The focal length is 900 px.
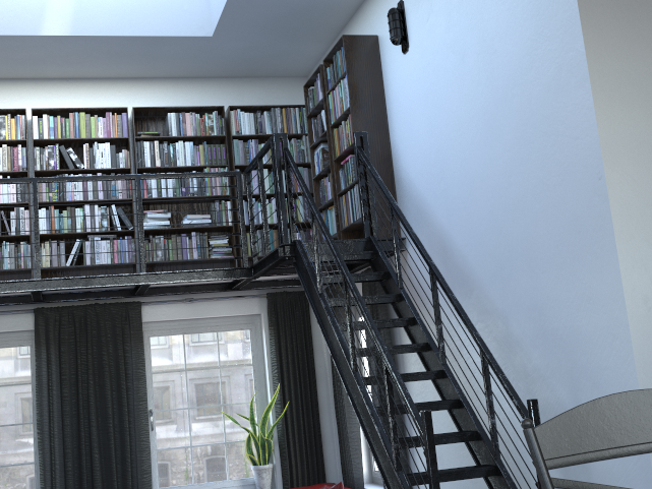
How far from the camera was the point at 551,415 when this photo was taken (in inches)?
193

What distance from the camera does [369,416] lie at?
5119 mm

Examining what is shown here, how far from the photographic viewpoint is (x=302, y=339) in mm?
8405

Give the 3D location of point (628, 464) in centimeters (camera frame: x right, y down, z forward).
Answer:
(139, 101, 428)

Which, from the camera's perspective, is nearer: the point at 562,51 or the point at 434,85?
the point at 562,51

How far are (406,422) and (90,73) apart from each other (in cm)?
427

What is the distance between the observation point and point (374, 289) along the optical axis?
23.3 ft

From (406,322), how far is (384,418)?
1373 millimetres

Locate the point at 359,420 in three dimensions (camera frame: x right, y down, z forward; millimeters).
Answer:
(191, 1014, 5259)

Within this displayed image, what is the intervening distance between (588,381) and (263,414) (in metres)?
4.06

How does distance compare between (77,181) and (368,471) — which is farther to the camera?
(368,471)

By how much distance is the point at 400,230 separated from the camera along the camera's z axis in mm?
6821

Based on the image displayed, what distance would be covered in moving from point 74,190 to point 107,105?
98cm

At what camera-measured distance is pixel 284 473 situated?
26.8 ft

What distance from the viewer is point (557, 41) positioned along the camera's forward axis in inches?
182

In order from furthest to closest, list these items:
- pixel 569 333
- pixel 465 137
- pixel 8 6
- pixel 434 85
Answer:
1. pixel 8 6
2. pixel 434 85
3. pixel 465 137
4. pixel 569 333

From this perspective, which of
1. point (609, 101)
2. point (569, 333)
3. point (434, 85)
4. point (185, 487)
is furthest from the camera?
point (185, 487)

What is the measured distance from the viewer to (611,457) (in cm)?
150

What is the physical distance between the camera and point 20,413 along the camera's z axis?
784 centimetres

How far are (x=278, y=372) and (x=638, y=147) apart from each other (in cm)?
464

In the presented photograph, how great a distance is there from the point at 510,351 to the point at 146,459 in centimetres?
388

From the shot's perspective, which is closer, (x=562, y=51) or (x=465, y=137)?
(x=562, y=51)

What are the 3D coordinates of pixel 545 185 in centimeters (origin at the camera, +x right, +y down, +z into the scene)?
(116, -31, 482)
